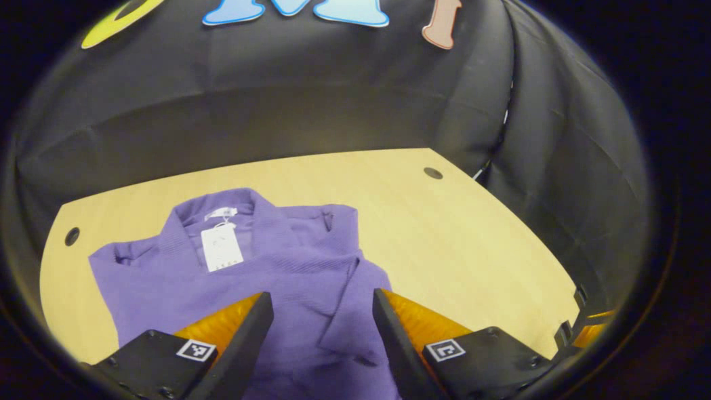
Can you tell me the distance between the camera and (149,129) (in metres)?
0.28

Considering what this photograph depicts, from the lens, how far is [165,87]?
239mm

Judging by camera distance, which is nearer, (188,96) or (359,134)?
(188,96)

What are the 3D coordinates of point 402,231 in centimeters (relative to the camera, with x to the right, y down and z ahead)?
(8.6, 6.4, 38.5)

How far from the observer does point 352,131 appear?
574 mm

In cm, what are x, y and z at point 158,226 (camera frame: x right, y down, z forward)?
(-33.5, 5.1, 25.5)

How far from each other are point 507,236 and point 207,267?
0.62 metres

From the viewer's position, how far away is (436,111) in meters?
0.65

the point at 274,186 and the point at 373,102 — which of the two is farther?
the point at 373,102

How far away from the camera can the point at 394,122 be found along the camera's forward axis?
0.62 meters

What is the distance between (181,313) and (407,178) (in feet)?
1.83

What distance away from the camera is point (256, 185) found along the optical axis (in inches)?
16.10

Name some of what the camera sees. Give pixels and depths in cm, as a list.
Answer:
- white tag (221, 248): 25.3 cm
- wooden table (448, 241): 38.6 cm
- purple garment (271, 268): 22.7 cm

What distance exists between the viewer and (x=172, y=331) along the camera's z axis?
120 millimetres

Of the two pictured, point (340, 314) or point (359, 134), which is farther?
point (359, 134)

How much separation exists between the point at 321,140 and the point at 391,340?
21.14 inches

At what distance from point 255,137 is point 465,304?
0.57 meters

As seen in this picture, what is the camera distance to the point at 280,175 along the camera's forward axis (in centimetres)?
45.3
